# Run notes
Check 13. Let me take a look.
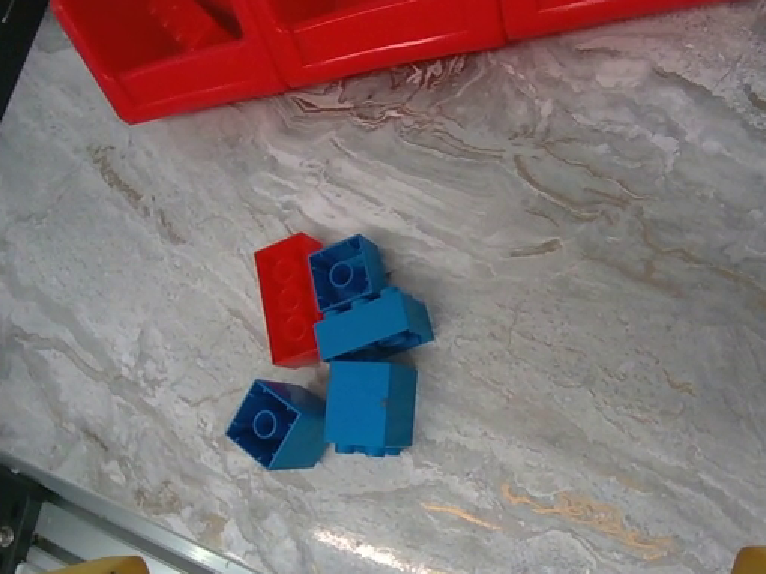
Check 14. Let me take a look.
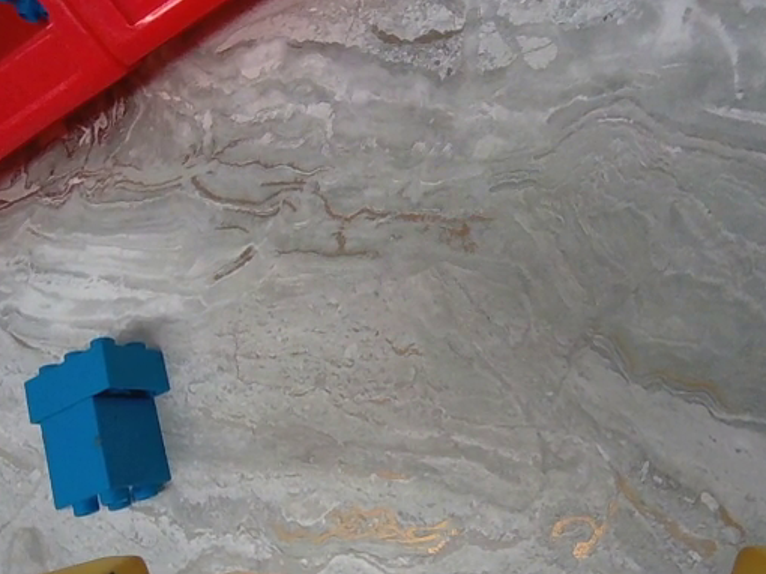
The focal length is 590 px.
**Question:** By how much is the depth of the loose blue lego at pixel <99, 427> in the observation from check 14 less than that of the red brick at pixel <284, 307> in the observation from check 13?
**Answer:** 7.0cm.

